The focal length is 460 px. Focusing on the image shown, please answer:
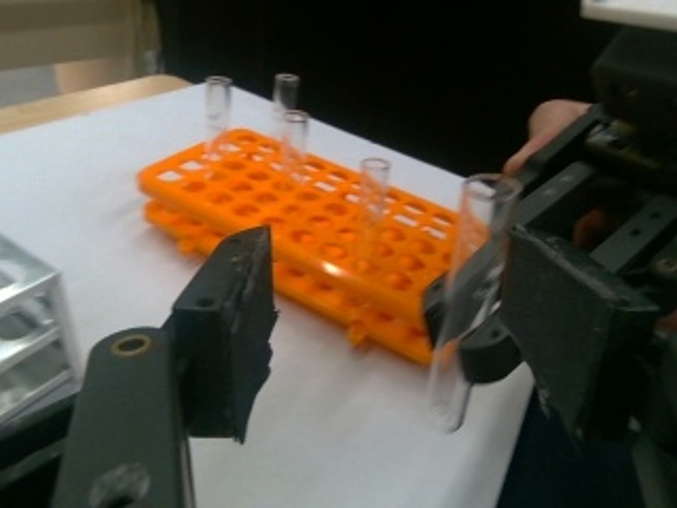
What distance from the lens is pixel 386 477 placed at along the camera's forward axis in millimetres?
229

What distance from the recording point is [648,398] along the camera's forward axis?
0.066 meters

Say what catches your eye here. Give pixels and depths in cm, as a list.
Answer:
- orange tube rack (318, 240): 29.4 cm
- white table cover (106, 202): 37.1 cm

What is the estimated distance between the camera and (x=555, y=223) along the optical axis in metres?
0.172

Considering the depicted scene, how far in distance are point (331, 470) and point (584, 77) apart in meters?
0.969

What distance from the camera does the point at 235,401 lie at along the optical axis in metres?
0.076

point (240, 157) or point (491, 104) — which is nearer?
point (240, 157)

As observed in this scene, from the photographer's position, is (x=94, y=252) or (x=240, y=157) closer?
(x=94, y=252)

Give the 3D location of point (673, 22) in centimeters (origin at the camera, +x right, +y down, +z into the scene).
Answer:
(9.4, -6.5, 12.7)

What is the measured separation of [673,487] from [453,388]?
91mm

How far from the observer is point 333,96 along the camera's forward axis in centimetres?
127.2

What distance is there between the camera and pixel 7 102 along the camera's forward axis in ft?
6.286

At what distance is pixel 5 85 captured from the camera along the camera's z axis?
2040mm

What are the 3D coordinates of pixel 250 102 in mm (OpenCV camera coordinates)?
(-111, -192, 583)

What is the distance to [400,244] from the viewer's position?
308 mm

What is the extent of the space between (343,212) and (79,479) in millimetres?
291

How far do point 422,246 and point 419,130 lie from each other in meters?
0.907

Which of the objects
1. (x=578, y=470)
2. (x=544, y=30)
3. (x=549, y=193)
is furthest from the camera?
(x=544, y=30)
